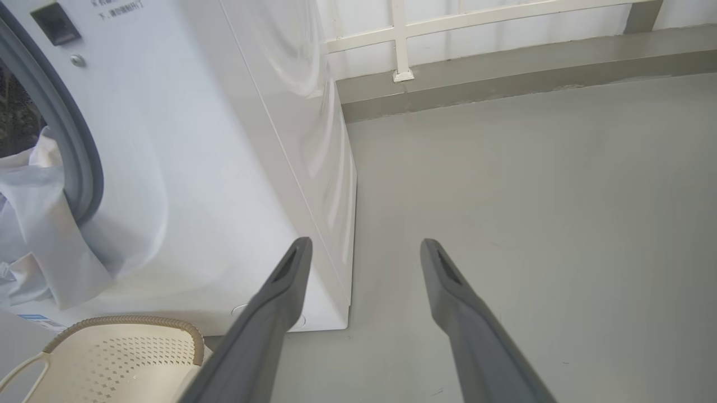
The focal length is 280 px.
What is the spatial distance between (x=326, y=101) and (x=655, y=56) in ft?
3.425

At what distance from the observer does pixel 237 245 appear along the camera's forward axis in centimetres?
27.5

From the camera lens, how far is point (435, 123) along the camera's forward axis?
858 mm

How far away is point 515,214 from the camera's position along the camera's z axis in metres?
0.525

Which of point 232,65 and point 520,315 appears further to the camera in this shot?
point 520,315

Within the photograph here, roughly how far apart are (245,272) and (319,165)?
16.0cm

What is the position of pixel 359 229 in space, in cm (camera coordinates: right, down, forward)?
(0.2, 6.1, 57.7)

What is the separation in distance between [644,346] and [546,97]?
0.775m

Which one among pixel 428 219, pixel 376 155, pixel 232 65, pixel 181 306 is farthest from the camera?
pixel 376 155

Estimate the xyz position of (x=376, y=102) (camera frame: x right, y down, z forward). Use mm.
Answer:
(55, -319, 878)

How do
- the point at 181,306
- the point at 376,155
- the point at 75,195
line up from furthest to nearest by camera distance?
the point at 376,155, the point at 181,306, the point at 75,195

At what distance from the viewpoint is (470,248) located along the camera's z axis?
1.605 ft

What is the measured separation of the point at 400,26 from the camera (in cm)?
80.8

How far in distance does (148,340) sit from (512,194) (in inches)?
27.27

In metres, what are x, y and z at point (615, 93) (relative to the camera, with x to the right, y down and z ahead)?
(0.768, -0.323, 0.787)

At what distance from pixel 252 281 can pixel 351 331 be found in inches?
7.28

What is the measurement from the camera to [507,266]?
0.447 metres

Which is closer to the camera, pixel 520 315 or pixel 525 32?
pixel 520 315

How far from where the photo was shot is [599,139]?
640 millimetres

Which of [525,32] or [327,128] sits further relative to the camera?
[525,32]

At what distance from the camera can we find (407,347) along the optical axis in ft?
1.265

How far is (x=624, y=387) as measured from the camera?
297mm
